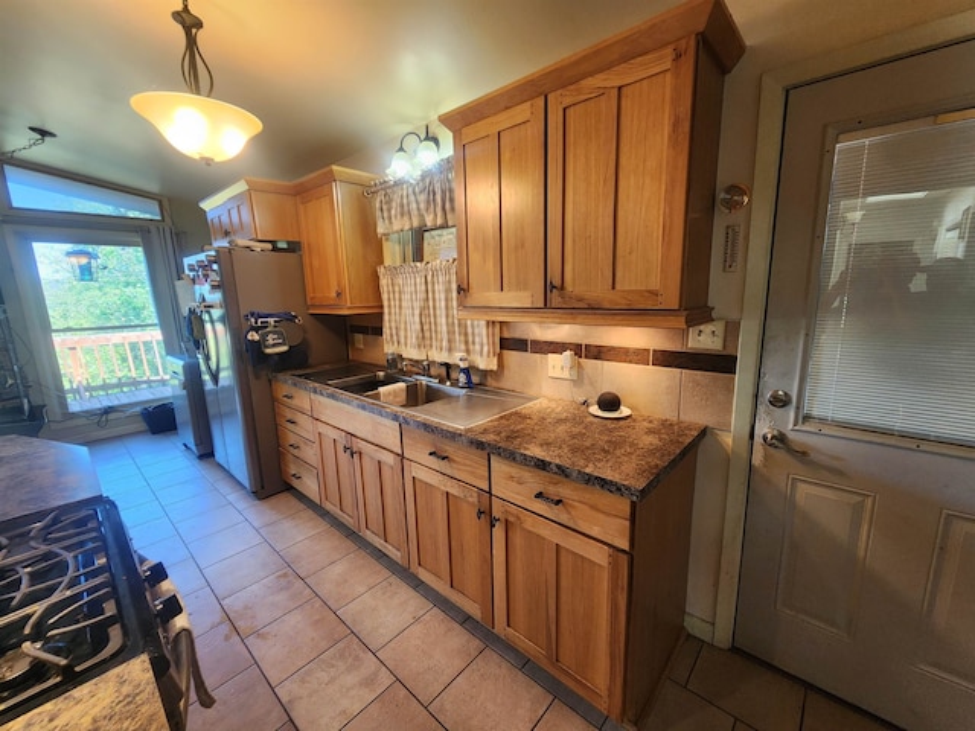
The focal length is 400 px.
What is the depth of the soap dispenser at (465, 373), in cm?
219.1
